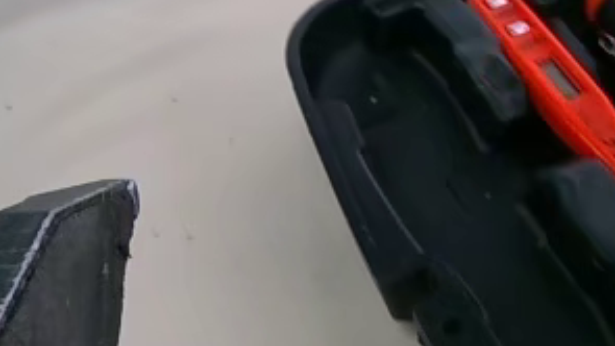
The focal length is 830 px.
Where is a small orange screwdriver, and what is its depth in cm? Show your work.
Pixel: (545, 71)
Opposite edges: (536, 110), (586, 72)
Apparent size = sqrt((586 - 536)^2 + (110 - 72)^2) = 63 px
True size: about 1.9 cm
Distance = focal length * true size / apparent size = 830 * 1.9 / 63 = 25.0 cm
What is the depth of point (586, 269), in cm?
21.4
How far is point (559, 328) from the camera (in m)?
0.214
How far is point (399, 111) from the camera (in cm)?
26.3
